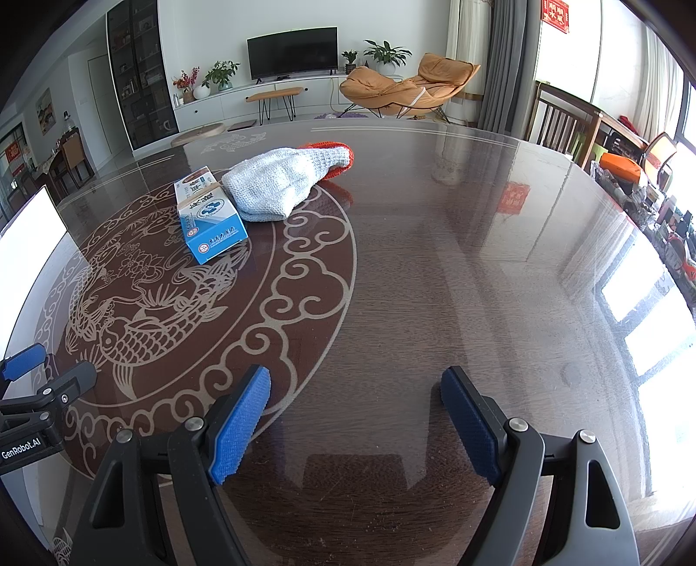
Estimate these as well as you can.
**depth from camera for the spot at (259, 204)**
0.181 m

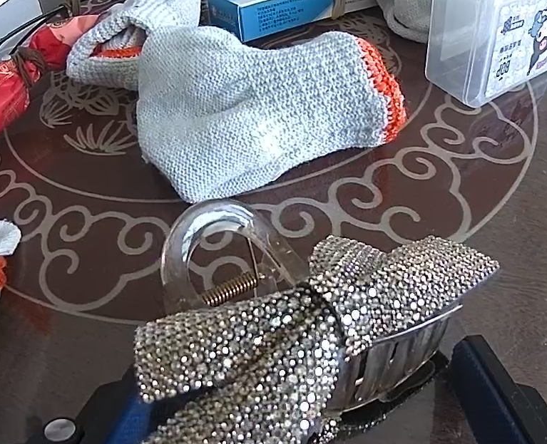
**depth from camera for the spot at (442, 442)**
0.103 m

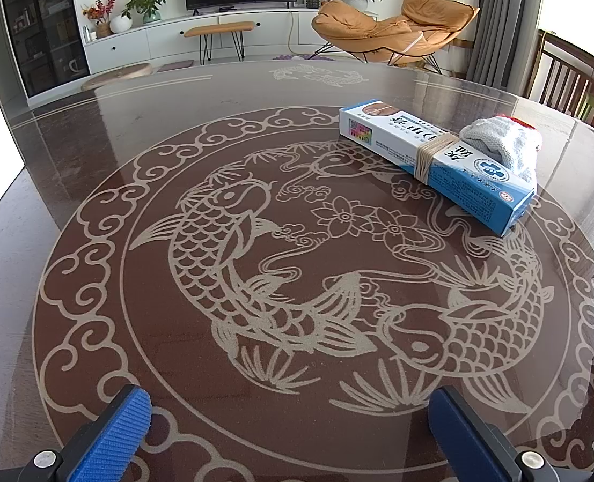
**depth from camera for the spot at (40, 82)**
2.272 m

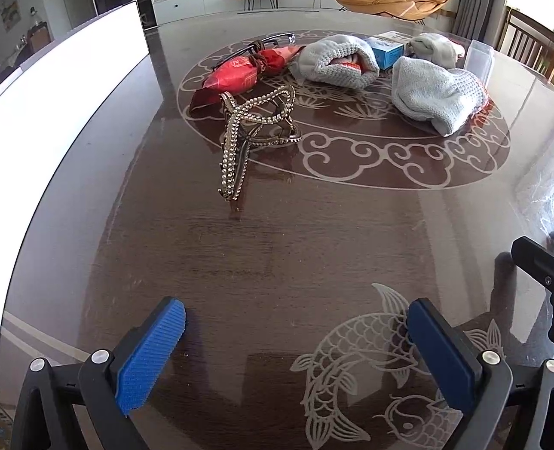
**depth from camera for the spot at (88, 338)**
0.108 m

